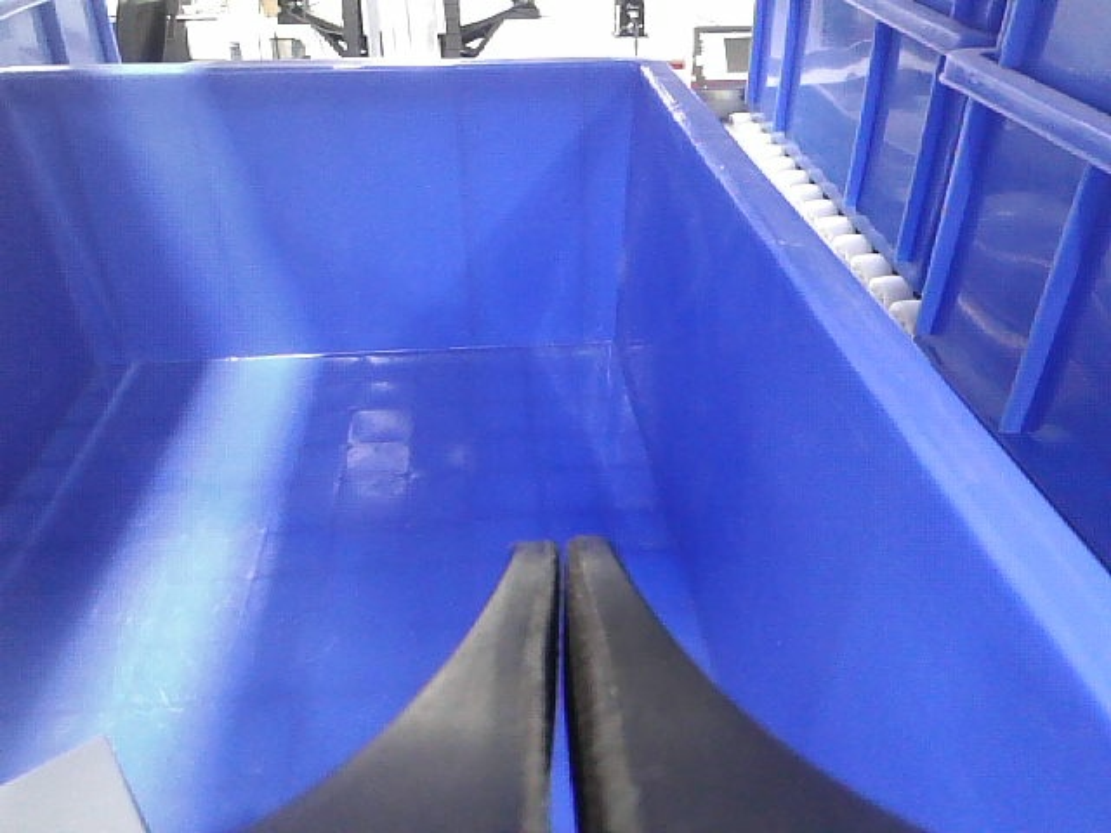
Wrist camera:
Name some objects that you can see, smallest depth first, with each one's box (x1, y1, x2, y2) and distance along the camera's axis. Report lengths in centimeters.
- blue plastic crate: [918, 2, 1111, 564]; 44.0 cm
- blue plastic bin: [0, 61, 1111, 833]; 52.5 cm
- blue plastic crate: [0, 0, 120, 66]; 68.7 cm
- white roller conveyor: [727, 113, 920, 335]; 69.0 cm
- blue plastic bin: [750, 0, 1005, 288]; 69.7 cm
- blue plastic crate: [746, 0, 800, 123]; 89.4 cm

